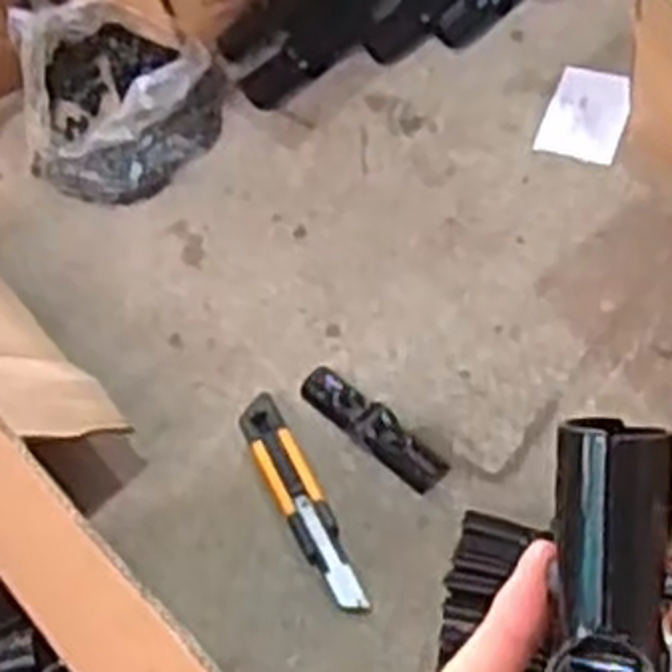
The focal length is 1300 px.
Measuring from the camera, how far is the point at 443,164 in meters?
1.097

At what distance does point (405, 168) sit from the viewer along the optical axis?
1103 mm

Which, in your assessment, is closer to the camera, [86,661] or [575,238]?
[86,661]

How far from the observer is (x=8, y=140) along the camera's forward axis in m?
1.171

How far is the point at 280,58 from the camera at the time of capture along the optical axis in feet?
3.882

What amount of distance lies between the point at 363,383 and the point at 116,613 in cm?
36.4

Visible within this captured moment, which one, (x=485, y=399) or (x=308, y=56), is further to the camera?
(x=308, y=56)

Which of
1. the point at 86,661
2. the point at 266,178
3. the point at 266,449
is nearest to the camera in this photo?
the point at 86,661

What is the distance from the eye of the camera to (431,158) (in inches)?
43.35

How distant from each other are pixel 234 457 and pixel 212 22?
41.3 centimetres

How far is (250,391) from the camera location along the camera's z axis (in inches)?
39.39

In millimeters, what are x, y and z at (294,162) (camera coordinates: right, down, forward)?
(-34, -144, 1125)

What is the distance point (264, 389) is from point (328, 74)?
32.4 centimetres

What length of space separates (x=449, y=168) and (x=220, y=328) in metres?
0.234

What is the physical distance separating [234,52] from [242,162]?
11.6 cm

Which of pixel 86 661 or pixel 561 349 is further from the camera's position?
pixel 561 349

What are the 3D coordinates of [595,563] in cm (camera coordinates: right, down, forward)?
(6.3, 5.5, 30.9)

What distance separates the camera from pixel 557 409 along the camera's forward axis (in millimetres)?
943

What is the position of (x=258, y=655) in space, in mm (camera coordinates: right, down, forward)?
(-55, 222, 899)

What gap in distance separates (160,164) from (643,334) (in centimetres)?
43.1

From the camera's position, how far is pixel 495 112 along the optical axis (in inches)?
44.05

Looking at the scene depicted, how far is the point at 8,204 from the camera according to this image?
1.136 m

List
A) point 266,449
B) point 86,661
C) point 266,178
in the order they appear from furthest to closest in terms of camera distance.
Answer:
1. point 266,178
2. point 266,449
3. point 86,661
